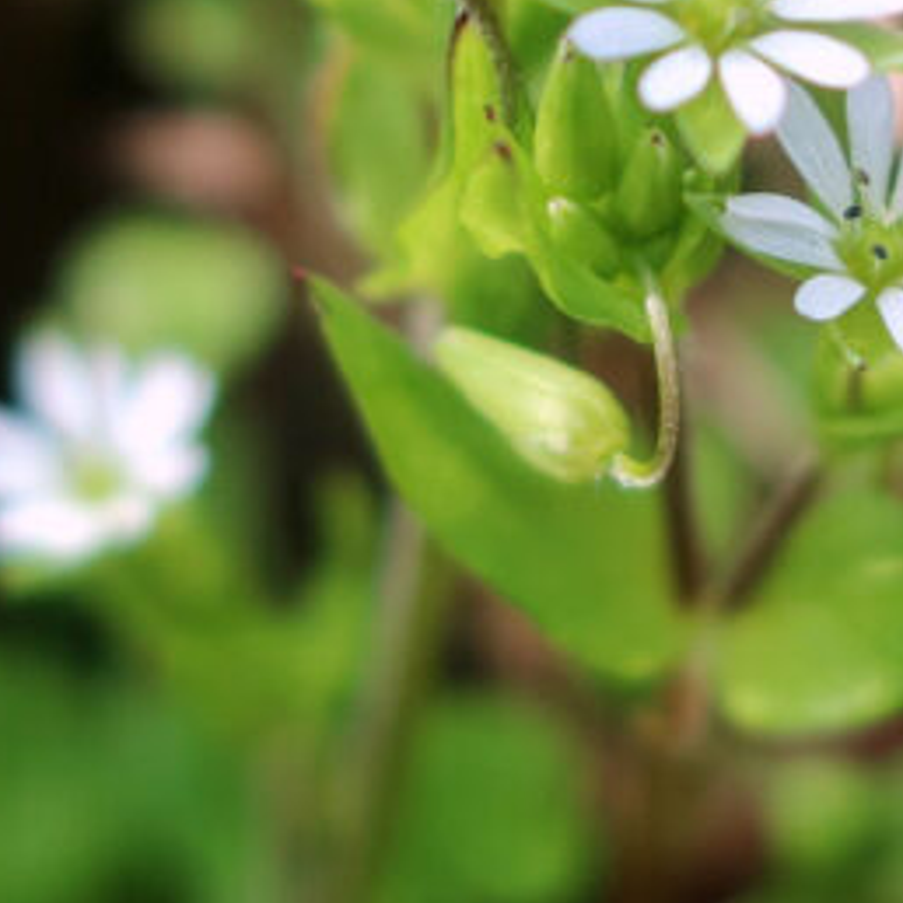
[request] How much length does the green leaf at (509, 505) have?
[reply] 13 mm
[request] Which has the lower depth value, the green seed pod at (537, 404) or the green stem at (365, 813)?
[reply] the green seed pod
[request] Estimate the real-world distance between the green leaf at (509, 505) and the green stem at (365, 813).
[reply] 21 mm
